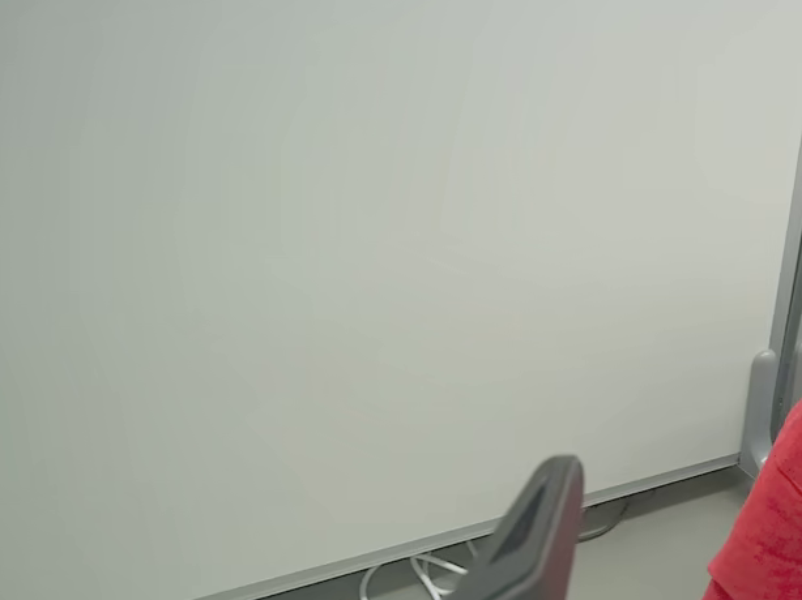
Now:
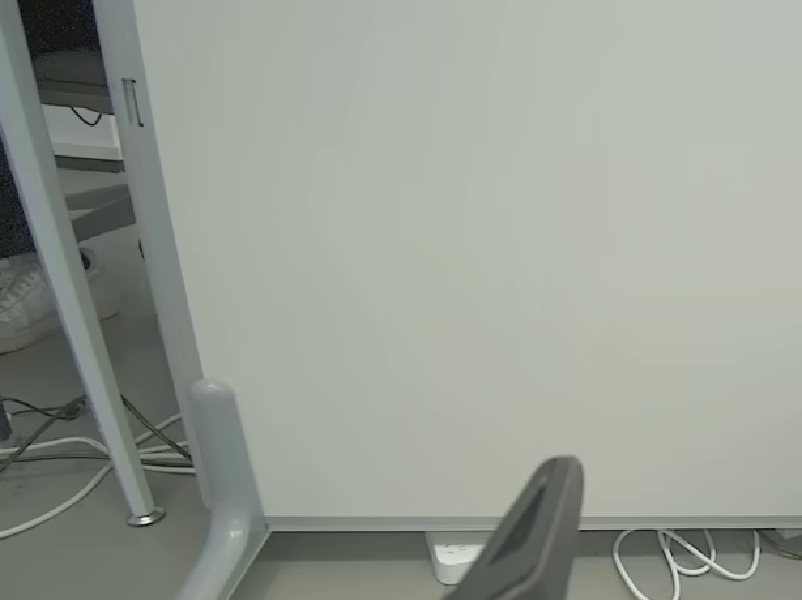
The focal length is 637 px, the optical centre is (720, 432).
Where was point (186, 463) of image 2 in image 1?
out of view
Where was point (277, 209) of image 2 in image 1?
out of view
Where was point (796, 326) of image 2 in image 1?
[493, 307]
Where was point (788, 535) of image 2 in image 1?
hidden
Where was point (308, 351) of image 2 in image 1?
out of view
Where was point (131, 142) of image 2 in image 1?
out of view
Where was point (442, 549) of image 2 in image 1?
out of view
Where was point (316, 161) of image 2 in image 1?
out of view
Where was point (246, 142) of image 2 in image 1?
out of view
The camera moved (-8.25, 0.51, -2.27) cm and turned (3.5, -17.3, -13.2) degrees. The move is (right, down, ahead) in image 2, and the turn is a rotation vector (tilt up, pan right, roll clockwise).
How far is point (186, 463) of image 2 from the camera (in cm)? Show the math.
Match in image 1: out of view, so can't triangulate
Estimated depth ≈ 87.3 cm
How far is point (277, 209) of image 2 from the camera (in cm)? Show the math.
Match in image 1: out of view, so can't triangulate
Estimated depth ≈ 54.9 cm
